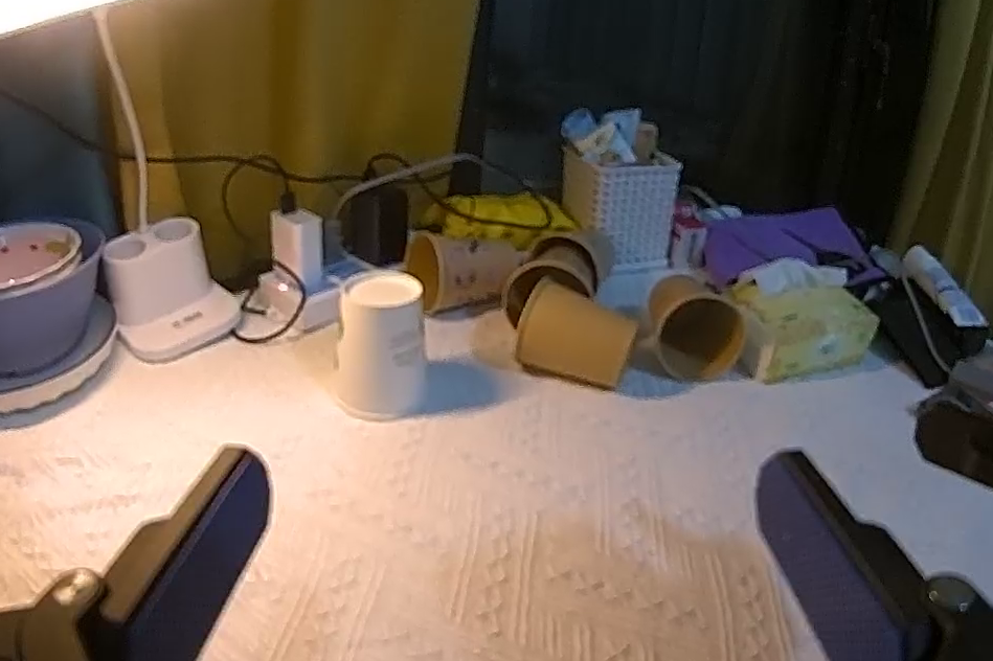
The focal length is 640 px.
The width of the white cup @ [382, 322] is 5.6 centimetres.
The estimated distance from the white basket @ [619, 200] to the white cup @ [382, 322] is 31.4 centimetres.
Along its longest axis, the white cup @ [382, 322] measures 9.8 centimetres.
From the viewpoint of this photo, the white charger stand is 47.3 centimetres away.
